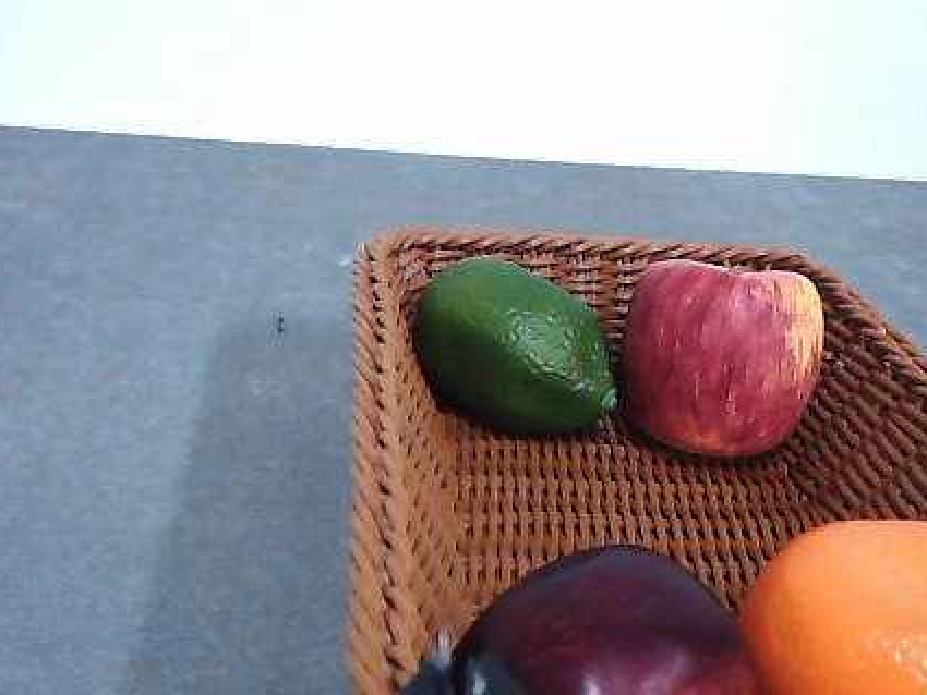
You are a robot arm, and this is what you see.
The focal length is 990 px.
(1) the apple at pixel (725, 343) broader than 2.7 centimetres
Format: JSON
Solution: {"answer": true}
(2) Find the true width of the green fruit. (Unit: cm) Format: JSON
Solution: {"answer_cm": 5.6}
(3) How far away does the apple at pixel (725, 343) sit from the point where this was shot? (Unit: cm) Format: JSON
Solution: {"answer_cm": 33.5}
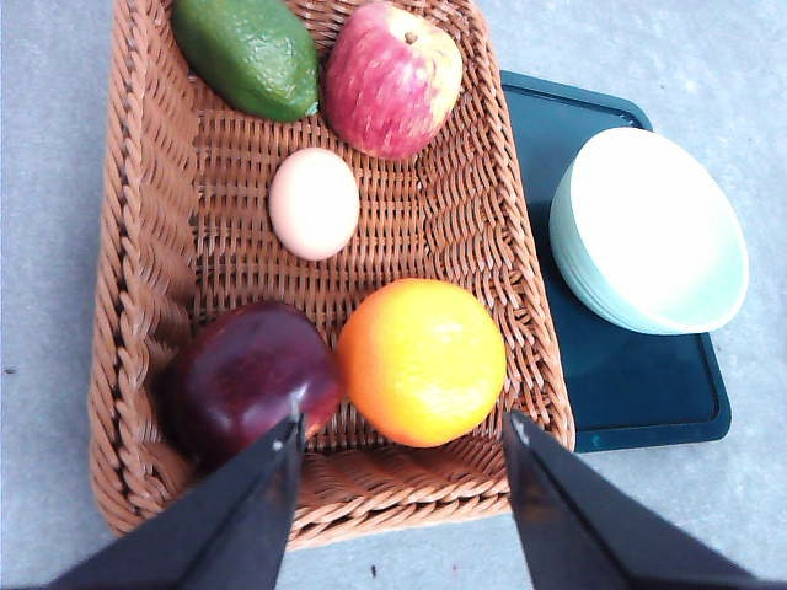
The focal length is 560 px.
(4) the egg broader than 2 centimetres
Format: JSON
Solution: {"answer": true}
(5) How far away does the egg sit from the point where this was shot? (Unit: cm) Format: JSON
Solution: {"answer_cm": 26.7}
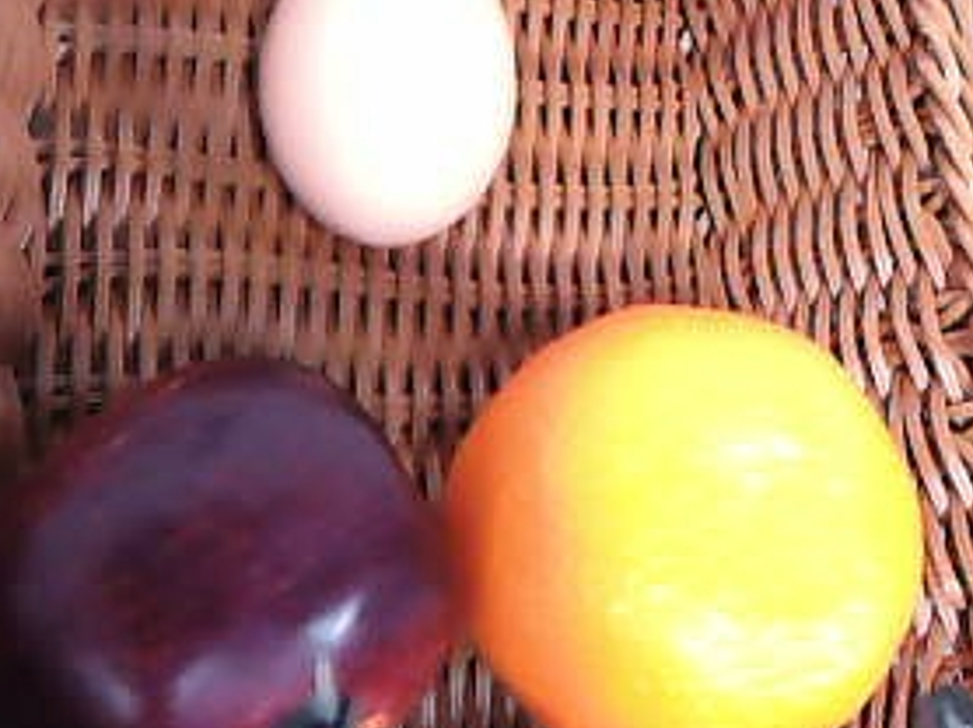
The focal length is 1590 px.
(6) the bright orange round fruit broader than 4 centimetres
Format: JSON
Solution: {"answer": true}
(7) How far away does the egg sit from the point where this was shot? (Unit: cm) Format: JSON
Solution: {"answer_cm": 26.6}
